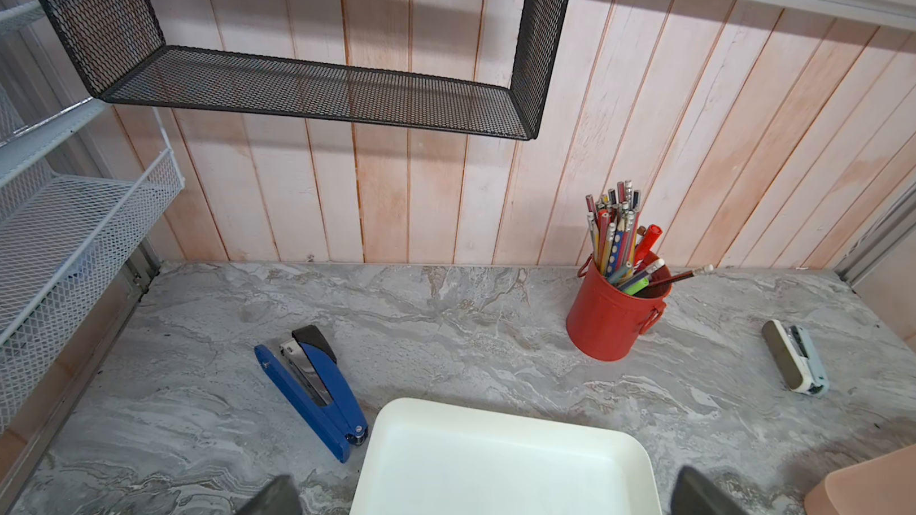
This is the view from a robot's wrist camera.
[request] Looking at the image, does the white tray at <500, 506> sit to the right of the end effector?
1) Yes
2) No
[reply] 1)
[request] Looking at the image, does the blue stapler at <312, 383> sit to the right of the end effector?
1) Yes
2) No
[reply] 2)
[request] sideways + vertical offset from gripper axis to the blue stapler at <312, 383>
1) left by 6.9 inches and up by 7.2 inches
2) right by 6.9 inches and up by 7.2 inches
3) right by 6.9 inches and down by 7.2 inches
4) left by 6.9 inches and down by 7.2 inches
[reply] 4)
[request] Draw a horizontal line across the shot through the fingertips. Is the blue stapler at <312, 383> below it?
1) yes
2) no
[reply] 2)
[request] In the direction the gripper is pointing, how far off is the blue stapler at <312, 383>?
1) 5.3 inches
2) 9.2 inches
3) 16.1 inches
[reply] 2)
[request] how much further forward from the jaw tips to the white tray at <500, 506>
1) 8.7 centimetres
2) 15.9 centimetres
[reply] 2)
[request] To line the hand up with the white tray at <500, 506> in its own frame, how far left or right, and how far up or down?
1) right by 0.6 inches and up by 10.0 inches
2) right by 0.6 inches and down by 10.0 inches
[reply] 2)
